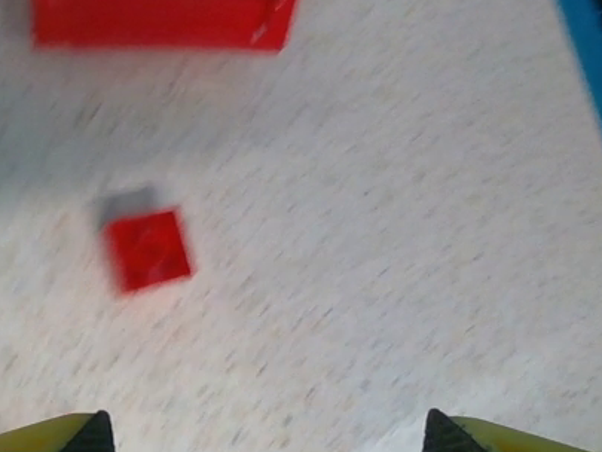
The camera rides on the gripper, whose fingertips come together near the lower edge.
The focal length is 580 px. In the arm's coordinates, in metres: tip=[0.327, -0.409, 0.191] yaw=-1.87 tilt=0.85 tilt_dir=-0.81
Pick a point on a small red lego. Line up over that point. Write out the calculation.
Small red lego: at (149, 249)
Where the gripper would land: (68, 402)
Offset right in the picture ≈ 0.024 m
Offset up in the picture ≈ 0.063 m
Picture right, in the arm's axes = (cos(yaw), sin(yaw)) = (cos(-1.87), sin(-1.87)) = (-0.295, -0.956)
Picture up, in the arm's axes = (-sin(yaw), cos(yaw)) = (0.956, -0.295)
Move = offset right · picture right + offset up · picture up = 0.024 · (-0.295, -0.956) + 0.063 · (0.956, -0.295) = (0.053, -0.042) m
New position = tip + move = (0.327, -0.409) + (0.053, -0.042) = (0.380, -0.451) m
Distance to move = √(0.053² + (-0.042)²) = 0.068 m
Already lined up (within 0.02 m)? 0.068 ≥ 0.02, so no
